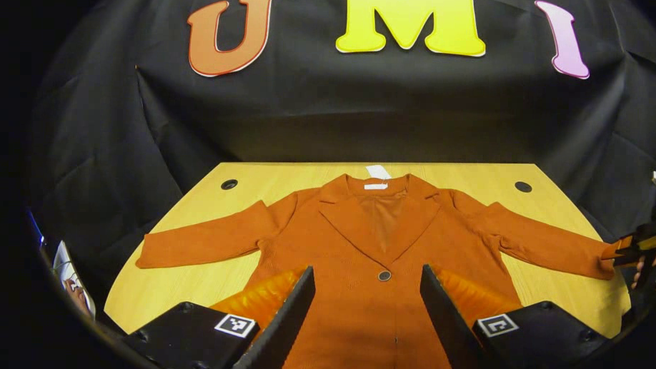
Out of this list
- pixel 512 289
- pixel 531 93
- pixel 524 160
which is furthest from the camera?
pixel 524 160

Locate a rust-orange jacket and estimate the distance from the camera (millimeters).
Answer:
(374, 250), 366 millimeters

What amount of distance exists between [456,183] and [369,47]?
448 millimetres

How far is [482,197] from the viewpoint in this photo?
1.517 feet

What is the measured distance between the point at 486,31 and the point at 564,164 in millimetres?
586

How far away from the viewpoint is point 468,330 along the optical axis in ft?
0.198

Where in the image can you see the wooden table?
(181, 286)

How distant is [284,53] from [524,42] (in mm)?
617

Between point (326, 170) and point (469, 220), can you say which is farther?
point (326, 170)

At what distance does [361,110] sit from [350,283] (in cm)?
44.0

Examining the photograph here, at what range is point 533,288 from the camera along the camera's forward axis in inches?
8.58

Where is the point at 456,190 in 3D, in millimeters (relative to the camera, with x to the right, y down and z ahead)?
(302, 18, 478)

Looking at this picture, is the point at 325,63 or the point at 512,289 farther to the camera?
the point at 325,63

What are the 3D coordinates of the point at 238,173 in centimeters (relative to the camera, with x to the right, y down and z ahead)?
(-30.8, -4.1, 73.9)

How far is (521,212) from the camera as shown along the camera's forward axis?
0.384m

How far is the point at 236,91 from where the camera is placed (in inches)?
22.15

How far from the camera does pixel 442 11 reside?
0.323 m

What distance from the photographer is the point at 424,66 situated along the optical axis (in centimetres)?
42.2

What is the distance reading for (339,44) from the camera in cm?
44.0
